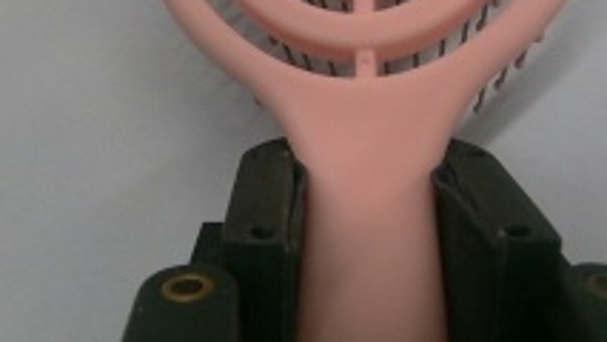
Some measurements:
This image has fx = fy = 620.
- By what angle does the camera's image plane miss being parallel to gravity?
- 76 degrees
